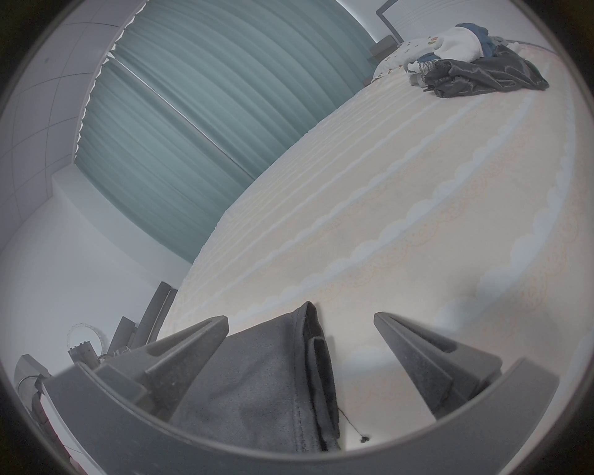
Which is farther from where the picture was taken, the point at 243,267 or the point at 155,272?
the point at 155,272

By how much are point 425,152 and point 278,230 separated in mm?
232

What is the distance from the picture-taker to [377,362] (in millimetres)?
70

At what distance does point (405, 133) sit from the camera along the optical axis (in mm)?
179

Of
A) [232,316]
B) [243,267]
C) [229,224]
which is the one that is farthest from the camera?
[229,224]

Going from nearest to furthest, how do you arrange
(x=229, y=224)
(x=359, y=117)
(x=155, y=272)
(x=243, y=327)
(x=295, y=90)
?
1. (x=243, y=327)
2. (x=359, y=117)
3. (x=229, y=224)
4. (x=295, y=90)
5. (x=155, y=272)

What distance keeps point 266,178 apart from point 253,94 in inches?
36.28

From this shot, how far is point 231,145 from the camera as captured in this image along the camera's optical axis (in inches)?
50.02

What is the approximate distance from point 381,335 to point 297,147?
875 millimetres

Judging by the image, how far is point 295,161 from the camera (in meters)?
0.549

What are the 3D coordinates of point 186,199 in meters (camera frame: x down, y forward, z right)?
(-0.428, 1.538, -1.217)

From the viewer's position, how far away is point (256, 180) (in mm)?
1104

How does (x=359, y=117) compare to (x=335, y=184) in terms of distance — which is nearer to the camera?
(x=335, y=184)

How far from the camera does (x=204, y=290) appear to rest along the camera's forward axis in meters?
0.368

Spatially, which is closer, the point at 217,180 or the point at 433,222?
the point at 433,222

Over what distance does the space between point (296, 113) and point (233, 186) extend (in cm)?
90.5

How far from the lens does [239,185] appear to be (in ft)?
4.967

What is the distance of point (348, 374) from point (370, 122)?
43.1cm

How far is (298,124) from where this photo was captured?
47.40 inches

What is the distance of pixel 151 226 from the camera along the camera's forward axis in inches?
65.70

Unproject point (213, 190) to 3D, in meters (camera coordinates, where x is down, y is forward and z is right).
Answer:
(-0.490, 1.523, -0.869)

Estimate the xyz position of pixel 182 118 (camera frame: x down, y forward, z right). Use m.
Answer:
(-1.080, 1.050, -1.029)

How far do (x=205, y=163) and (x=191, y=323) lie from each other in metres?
1.523
